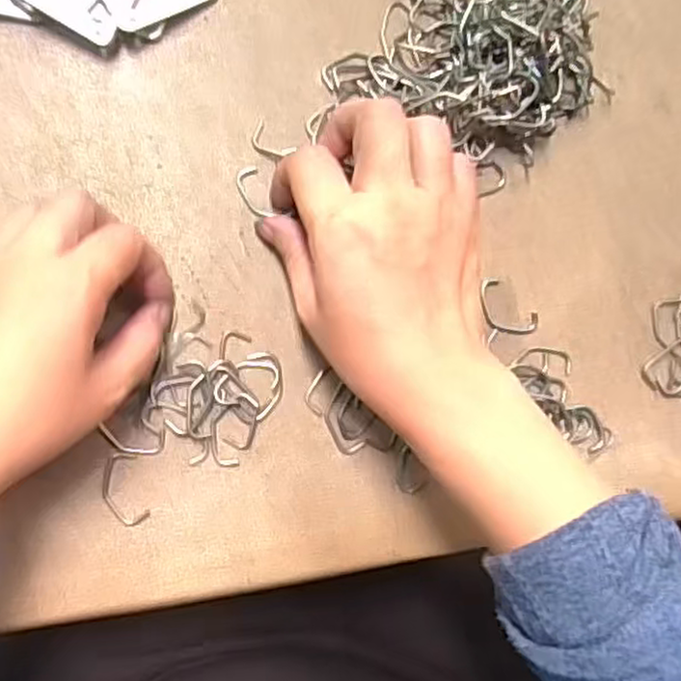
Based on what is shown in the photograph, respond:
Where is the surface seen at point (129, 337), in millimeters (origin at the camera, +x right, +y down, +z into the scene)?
(-86, -1, 287)

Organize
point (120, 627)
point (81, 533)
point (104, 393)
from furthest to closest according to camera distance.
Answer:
point (120, 627) → point (81, 533) → point (104, 393)

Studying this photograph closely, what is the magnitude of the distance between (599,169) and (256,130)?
173 millimetres

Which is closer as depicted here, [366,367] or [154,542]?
[366,367]

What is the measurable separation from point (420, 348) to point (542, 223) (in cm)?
12.7

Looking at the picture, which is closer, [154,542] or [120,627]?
[154,542]

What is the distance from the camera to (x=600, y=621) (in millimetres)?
249

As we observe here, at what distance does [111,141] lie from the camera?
323 mm

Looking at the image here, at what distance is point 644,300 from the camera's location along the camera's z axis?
1.199ft

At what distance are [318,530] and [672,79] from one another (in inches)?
11.37

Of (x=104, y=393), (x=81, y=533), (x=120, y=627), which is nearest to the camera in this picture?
(x=104, y=393)

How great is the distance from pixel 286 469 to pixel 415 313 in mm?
102

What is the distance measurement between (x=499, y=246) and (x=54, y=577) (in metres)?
0.25

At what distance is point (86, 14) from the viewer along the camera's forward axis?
0.32m

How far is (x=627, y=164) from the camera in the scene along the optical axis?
0.37 metres

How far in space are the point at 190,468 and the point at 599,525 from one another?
0.17 m

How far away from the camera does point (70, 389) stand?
10.13 inches

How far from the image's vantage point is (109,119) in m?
0.32

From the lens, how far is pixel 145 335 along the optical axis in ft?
0.96

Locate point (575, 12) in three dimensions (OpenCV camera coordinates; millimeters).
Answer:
(115, -161, 357)

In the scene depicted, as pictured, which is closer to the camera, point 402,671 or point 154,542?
point 154,542

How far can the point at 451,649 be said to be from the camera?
14.84 inches

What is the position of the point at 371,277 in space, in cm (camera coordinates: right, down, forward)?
(1.1, -2.4, 26.9)
